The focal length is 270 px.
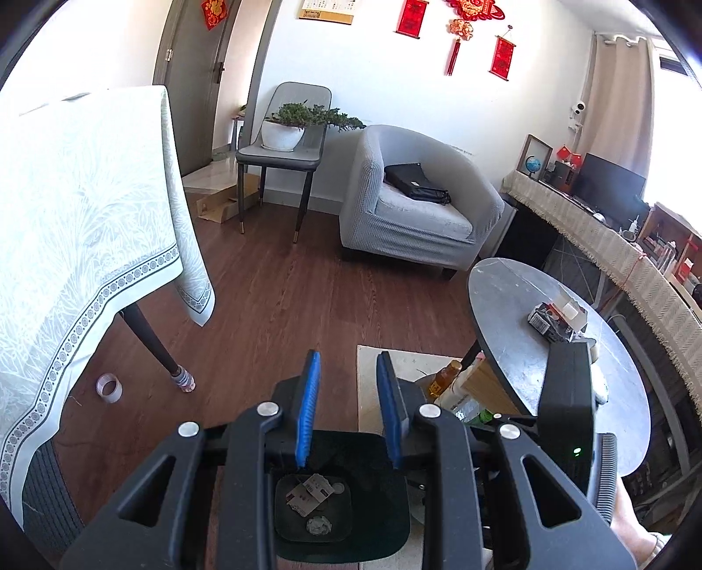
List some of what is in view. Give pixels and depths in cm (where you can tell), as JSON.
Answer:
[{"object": "card", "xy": [309, 493], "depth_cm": 48.9}, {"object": "bin", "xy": [386, 504], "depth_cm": 37.1}, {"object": "round grey table", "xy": [527, 307], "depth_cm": 36.5}, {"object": "cloth-covered table", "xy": [66, 219]}, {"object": "armchair", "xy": [417, 210], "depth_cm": 111.5}, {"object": "chair", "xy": [280, 157], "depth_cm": 111.7}]

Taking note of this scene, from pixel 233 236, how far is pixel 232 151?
2238 mm

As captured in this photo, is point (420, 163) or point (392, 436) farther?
point (420, 163)

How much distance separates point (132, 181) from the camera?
232mm

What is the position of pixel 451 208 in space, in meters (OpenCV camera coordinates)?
(0.532, -0.426, 1.276)

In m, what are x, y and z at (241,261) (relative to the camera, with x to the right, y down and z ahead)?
(-0.486, -0.135, 1.159)

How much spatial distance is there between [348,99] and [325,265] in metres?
1.026

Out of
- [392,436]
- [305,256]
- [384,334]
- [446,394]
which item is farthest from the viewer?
[305,256]

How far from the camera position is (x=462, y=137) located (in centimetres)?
141.7

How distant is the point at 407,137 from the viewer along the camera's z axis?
135.5 cm

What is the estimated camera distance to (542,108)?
117.8cm

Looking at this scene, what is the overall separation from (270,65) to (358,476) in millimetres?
1961

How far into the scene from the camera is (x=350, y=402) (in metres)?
0.748

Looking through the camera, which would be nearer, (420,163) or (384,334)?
(384,334)

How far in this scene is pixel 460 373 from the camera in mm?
570

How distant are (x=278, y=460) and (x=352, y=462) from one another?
1.722 ft

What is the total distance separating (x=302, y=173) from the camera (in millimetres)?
1602

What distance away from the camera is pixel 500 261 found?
1.593 ft
